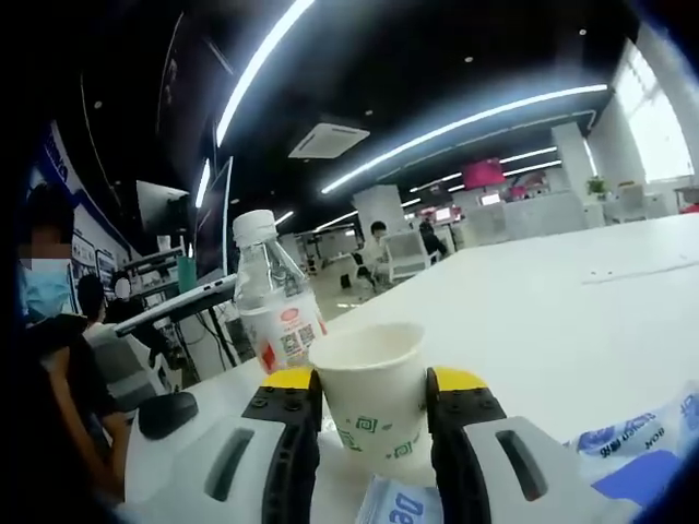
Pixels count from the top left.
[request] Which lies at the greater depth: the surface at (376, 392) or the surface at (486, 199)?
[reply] The surface at (486, 199)
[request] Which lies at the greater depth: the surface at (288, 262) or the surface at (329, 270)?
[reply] The surface at (329, 270)
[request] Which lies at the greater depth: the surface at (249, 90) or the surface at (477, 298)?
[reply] The surface at (249, 90)
